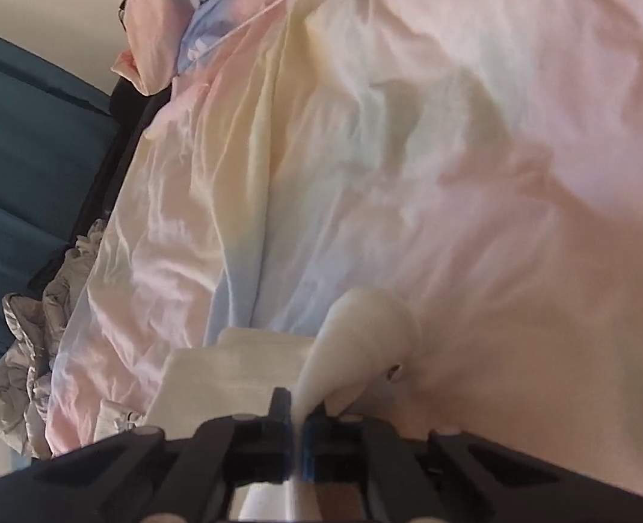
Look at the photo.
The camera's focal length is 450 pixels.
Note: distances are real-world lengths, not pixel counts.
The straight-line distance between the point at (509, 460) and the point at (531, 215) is 127 mm.
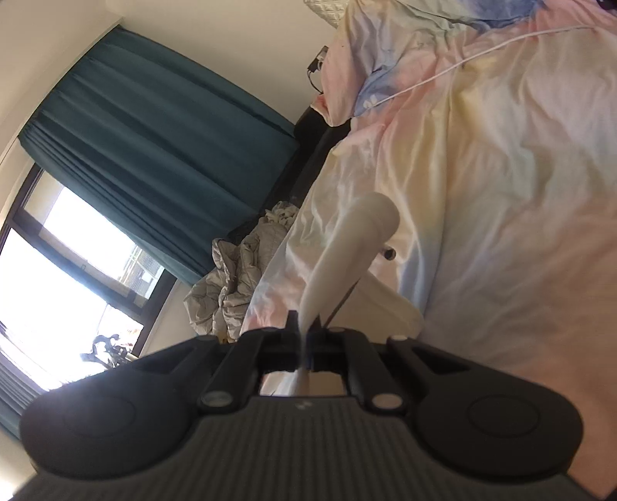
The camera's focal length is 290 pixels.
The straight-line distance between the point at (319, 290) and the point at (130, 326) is 1969 mm.
